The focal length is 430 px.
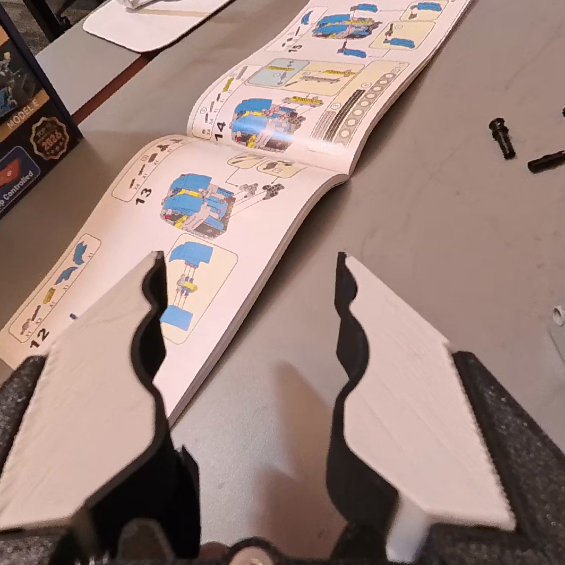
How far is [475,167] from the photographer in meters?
0.226

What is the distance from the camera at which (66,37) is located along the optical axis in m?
0.463

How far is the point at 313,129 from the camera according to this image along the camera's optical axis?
25.4 cm

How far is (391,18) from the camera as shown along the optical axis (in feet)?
1.048

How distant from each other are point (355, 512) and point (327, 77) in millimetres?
269

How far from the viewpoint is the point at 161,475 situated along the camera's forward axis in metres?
0.070

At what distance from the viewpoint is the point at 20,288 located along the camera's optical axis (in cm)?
25.4

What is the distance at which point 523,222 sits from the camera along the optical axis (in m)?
0.201

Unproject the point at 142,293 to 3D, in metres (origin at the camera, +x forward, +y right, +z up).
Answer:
(0.107, -0.037, -0.003)

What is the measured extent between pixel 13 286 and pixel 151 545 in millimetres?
254

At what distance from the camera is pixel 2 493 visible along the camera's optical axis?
60mm

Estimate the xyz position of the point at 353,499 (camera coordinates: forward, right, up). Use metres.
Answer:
(0.074, 0.012, -0.038)

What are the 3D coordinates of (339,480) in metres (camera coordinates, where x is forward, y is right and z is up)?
(0.077, 0.010, -0.036)

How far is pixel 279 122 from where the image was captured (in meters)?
0.264
